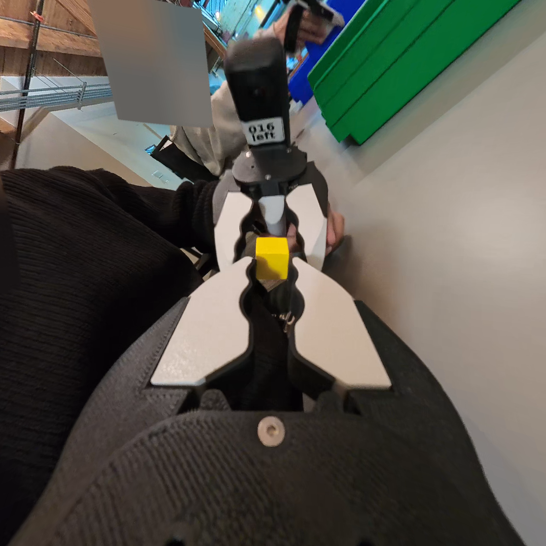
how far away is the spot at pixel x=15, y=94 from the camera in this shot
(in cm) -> 276.4 cm
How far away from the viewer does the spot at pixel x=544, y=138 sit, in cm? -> 14.3 cm
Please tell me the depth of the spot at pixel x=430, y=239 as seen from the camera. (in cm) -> 16.6 cm
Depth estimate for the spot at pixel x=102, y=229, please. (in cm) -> 28.9 cm
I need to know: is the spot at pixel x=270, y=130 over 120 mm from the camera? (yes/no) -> Yes
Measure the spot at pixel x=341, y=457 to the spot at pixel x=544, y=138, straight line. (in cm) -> 22.0 cm
